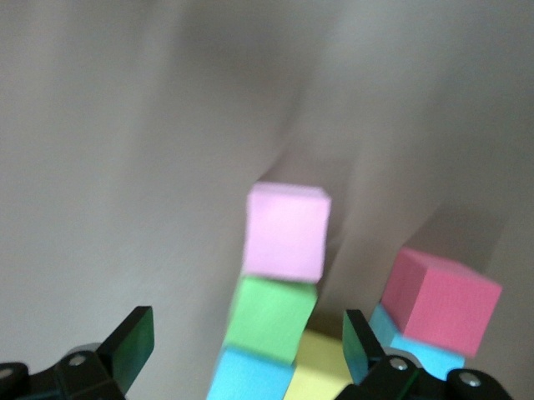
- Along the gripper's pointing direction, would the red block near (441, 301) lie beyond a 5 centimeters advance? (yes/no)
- Yes.
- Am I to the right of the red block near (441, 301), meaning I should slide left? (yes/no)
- No.
